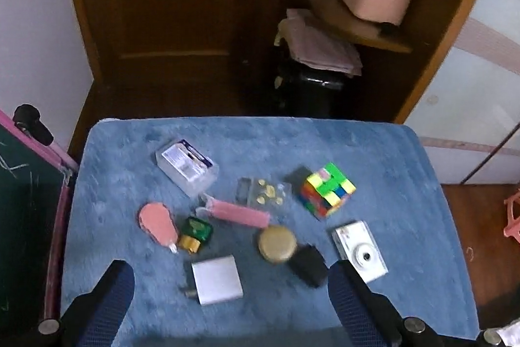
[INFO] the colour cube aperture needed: 73 millimeters.
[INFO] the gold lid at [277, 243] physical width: 52 millimeters.
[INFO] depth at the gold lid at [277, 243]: 397 millimeters.
